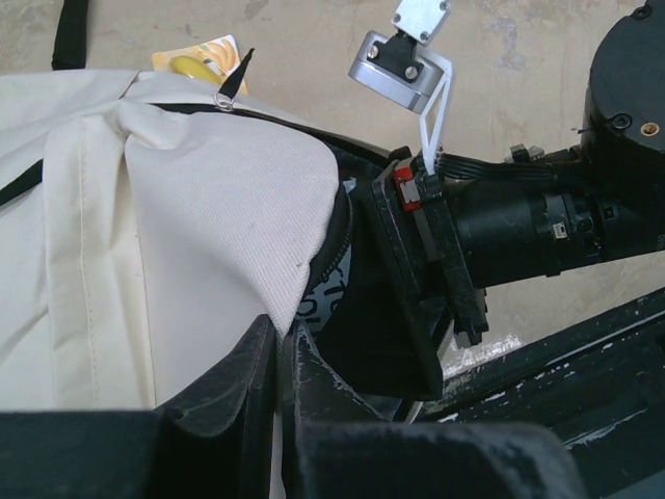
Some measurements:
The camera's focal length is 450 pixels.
The z-distance from the camera to pixel column 528, row 37 is 43.9cm.
The camera sees pixel column 373, row 214 at a depth of 19.2cm.
Of the two, pixel column 601, row 318 and pixel column 228, row 195, the farther is pixel column 601, row 318.
The picture puts pixel column 17, row 360 at a depth of 27.0cm.
The distance from the camera to pixel column 574, row 206 is 18.6cm.
The distance from the camera to pixel column 21, row 331 is 27.0cm.
